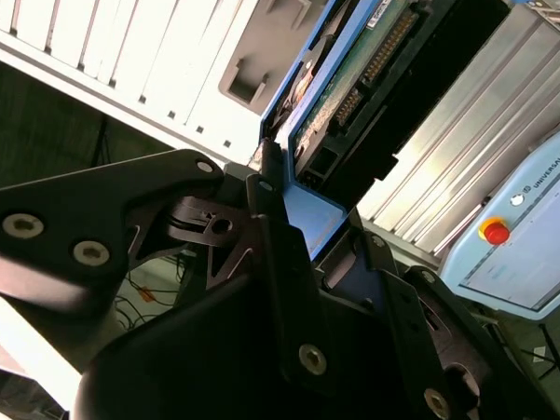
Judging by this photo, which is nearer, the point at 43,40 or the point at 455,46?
the point at 455,46

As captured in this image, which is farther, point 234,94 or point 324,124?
point 234,94

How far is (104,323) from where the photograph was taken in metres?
0.07

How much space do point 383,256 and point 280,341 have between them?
2.57 inches

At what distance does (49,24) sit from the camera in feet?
1.37

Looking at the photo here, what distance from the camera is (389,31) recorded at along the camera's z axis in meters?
0.11

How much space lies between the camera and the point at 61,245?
0.07 metres

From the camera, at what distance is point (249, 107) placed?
1.487ft

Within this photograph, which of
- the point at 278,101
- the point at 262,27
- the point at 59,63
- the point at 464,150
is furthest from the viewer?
the point at 464,150

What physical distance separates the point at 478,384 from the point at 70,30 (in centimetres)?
50.7

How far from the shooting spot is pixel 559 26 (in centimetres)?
39.3

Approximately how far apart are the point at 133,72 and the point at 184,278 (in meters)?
1.07

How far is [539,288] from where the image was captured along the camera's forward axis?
0.57 m

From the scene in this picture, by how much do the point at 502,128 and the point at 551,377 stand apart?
1883 mm

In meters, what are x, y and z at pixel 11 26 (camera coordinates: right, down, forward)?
(-0.311, -0.213, 0.419)

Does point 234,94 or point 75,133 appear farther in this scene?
point 75,133

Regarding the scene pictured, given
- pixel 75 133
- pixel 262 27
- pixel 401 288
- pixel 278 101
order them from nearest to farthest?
pixel 401 288
pixel 278 101
pixel 262 27
pixel 75 133

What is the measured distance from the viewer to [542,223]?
1.652 feet

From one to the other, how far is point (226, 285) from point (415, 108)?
0.08 metres

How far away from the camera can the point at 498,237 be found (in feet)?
1.60

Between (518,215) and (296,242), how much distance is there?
0.51m

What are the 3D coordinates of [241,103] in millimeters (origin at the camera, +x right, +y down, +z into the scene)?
(-47, -129, 448)

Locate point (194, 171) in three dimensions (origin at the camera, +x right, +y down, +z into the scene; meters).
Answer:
(-0.024, -0.011, 0.104)
